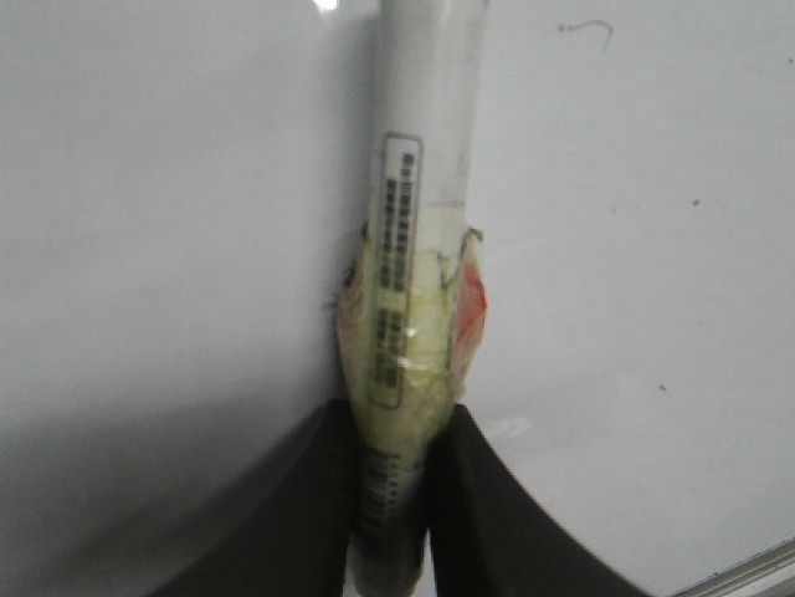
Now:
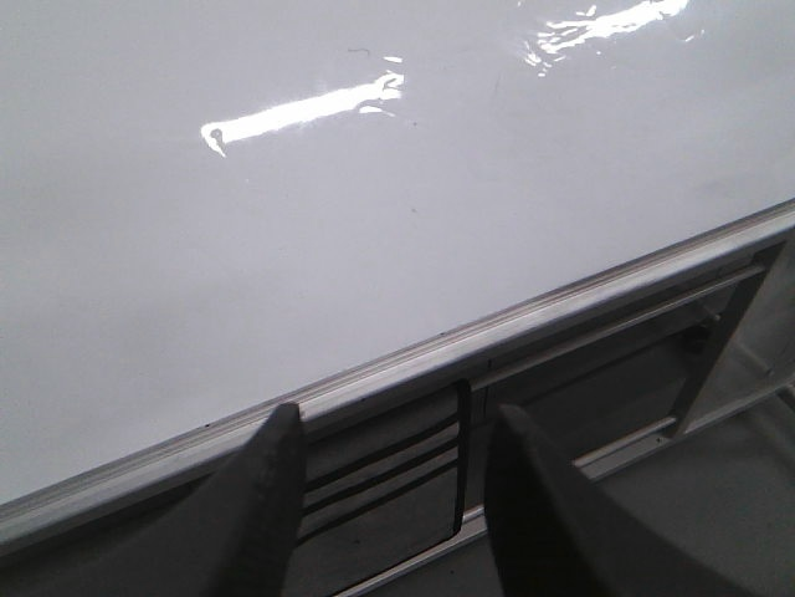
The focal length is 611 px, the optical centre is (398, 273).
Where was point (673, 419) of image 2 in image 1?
out of view
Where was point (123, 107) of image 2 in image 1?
out of view
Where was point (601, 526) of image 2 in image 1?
on the gripper
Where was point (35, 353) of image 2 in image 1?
out of view
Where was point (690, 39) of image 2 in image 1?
out of view
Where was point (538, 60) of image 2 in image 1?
out of view
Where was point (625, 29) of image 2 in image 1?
out of view
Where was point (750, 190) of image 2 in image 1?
out of view
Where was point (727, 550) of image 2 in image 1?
out of view
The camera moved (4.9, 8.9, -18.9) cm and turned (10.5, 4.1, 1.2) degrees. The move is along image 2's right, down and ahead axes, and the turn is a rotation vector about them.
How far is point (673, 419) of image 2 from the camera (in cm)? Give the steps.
Match in image 1: out of view, so can't triangulate
Depth by eye ≈ 74.0 cm
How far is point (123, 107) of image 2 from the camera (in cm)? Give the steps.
Match in image 1: out of view, so can't triangulate
Depth by eye ≈ 28.0 cm
